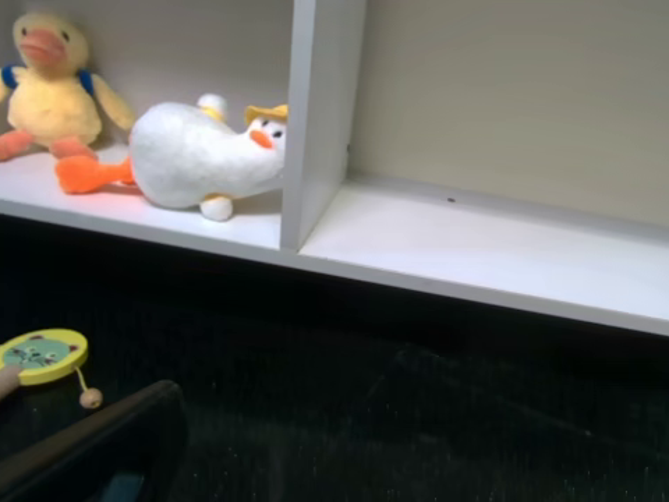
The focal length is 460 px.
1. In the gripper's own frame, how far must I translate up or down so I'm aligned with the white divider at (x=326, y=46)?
Move 5.3cm up.
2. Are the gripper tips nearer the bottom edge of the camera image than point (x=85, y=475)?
No.
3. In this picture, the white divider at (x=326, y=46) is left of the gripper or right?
Left!
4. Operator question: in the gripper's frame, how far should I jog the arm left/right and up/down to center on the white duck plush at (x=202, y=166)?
You'd move 14.3cm to the left and 2.1cm down.
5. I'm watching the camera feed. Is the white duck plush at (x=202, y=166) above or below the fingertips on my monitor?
The white duck plush at (x=202, y=166) appears above the fingertips in the photo.
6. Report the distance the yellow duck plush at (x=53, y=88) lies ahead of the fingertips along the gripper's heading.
32.0cm more.
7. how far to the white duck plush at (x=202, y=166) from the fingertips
It's 27.2cm.
